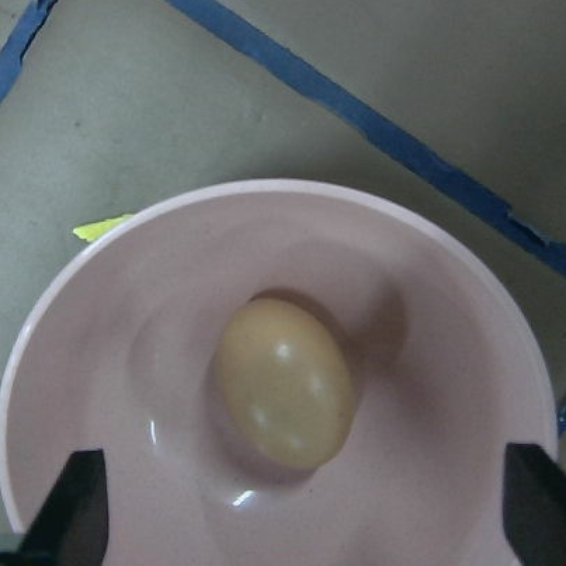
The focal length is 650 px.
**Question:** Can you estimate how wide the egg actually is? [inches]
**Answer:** 1.6 inches

